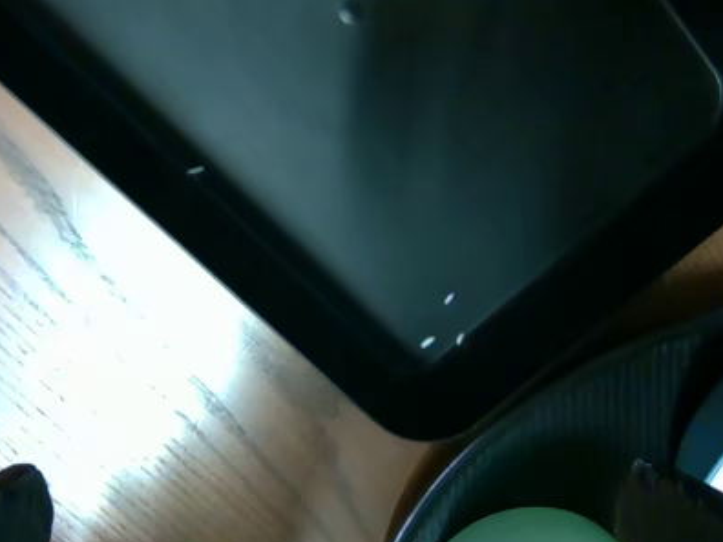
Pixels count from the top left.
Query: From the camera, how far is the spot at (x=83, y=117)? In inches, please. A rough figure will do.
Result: 8
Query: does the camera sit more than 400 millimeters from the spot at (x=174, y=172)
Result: No.
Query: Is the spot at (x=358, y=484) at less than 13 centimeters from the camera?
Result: No.
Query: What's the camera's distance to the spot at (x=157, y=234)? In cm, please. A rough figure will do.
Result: 24
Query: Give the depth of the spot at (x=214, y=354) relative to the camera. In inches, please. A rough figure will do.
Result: 10
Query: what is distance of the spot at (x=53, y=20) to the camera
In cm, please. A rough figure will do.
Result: 21
